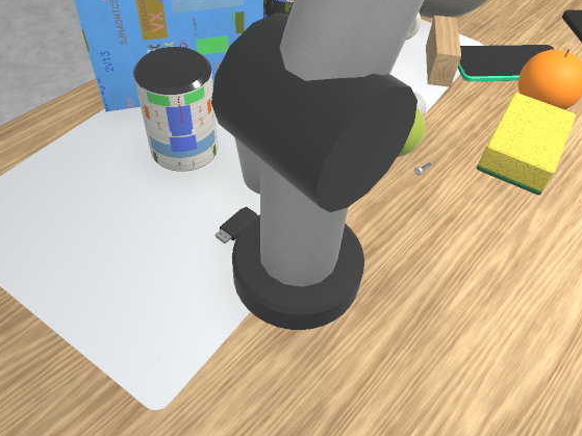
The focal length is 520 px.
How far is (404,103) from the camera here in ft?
1.029

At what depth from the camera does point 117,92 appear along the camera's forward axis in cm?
60.7

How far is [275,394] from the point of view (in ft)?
1.377

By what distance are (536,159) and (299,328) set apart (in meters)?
0.315

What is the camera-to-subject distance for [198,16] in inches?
22.27

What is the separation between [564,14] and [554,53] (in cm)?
24.0

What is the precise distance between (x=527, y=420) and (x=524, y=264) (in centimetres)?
15.6

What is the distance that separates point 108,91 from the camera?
0.603 meters

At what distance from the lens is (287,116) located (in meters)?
0.299

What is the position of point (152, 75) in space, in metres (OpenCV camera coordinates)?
(-0.130, -0.134, 0.494)

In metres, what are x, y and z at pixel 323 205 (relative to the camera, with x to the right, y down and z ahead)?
(0.020, -0.008, 0.321)

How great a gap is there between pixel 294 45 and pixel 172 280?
0.266 m

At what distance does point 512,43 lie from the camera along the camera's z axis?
762 millimetres

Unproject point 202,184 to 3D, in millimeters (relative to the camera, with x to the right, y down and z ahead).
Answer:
(-94, -35, 558)

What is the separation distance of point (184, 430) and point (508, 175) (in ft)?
1.378

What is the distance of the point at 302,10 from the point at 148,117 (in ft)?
0.892

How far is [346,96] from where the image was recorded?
28.7 centimetres

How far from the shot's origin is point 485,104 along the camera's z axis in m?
0.668
